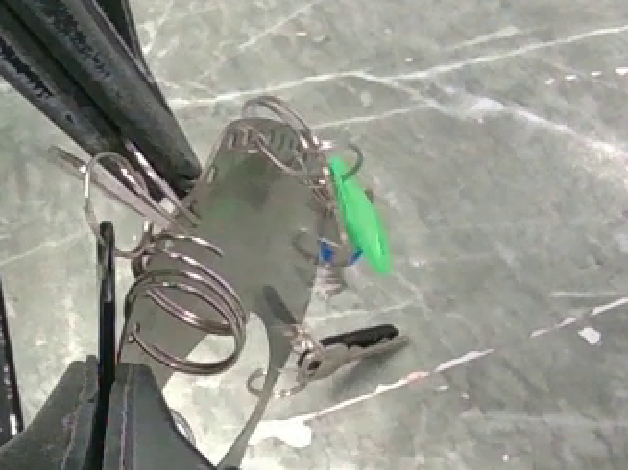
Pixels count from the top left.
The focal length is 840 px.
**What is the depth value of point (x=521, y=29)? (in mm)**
435 mm.

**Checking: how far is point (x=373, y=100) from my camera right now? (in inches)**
17 in.

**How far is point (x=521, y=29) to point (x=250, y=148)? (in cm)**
29 cm.

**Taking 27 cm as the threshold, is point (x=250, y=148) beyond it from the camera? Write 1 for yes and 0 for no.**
0

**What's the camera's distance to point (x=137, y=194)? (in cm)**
15 cm.

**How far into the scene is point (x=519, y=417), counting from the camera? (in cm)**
35 cm.

